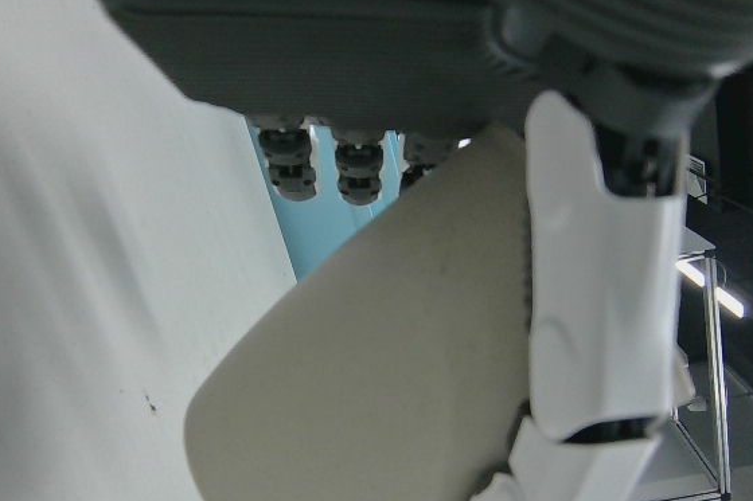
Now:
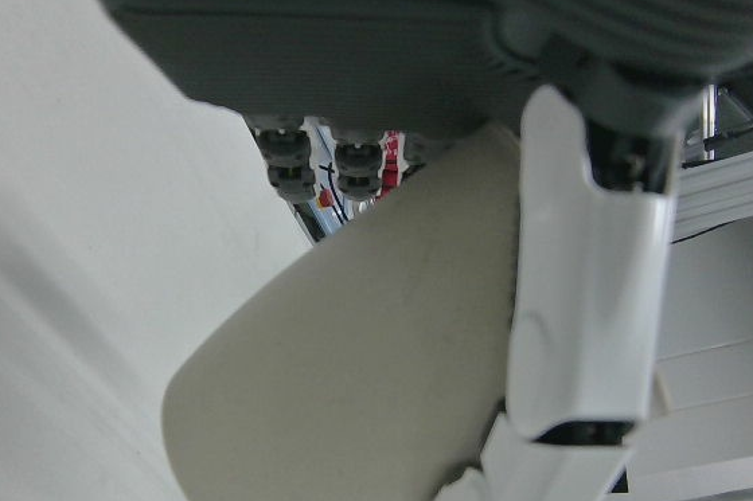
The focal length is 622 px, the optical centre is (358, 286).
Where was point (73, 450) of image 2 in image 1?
out of view
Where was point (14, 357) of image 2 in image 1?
out of view
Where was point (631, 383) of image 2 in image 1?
on the gripper
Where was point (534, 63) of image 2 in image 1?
on the gripper
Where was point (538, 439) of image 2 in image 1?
on the gripper
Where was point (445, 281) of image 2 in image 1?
moved
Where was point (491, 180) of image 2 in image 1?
moved
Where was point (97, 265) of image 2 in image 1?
out of view
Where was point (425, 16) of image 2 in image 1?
on the gripper
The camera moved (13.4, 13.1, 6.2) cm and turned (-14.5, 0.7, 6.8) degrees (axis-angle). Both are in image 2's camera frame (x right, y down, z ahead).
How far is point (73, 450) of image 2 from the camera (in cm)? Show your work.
Match in image 1: out of view, so can't triangulate
Depth by eye ≈ 30.6 cm
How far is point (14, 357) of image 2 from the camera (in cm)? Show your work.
Match in image 1: out of view, so can't triangulate
Depth by eye ≈ 28.6 cm
